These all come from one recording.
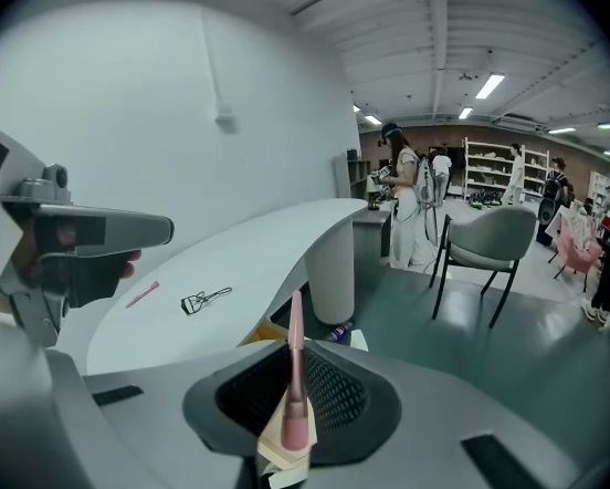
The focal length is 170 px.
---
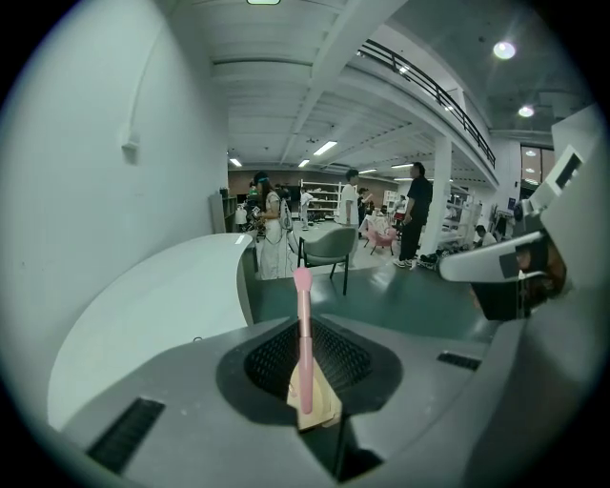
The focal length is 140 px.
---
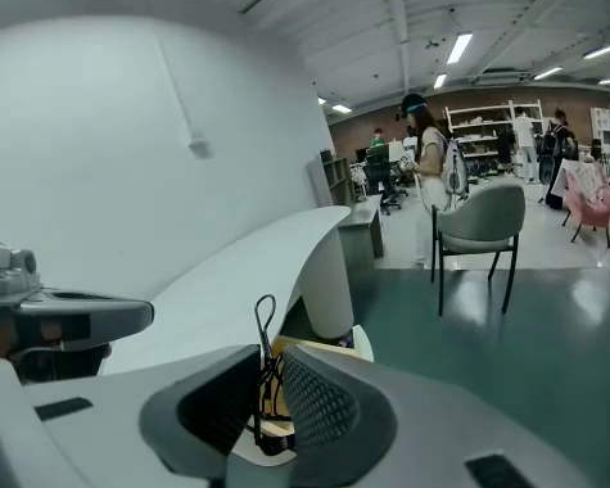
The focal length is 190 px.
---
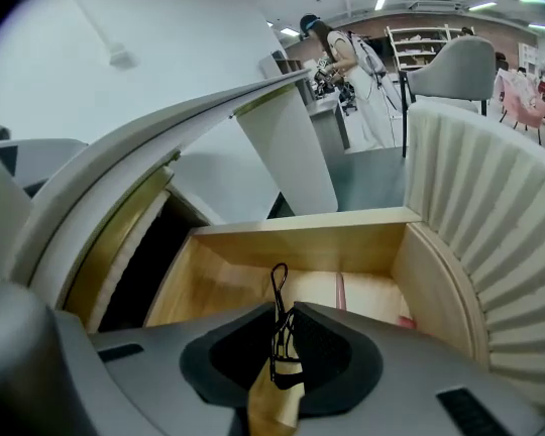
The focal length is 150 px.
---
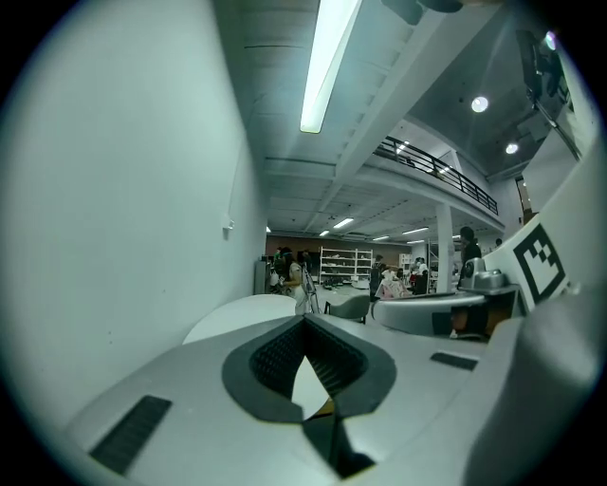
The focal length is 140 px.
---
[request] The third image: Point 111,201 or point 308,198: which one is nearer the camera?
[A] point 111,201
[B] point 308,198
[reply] A
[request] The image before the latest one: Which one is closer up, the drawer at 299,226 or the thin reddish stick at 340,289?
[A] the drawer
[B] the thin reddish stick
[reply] A
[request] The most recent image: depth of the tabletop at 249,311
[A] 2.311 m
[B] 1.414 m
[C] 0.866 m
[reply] C
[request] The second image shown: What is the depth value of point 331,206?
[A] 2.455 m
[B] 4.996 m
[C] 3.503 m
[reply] B
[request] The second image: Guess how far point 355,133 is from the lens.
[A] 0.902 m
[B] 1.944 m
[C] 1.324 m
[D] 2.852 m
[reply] D
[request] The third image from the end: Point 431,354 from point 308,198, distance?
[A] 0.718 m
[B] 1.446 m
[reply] B
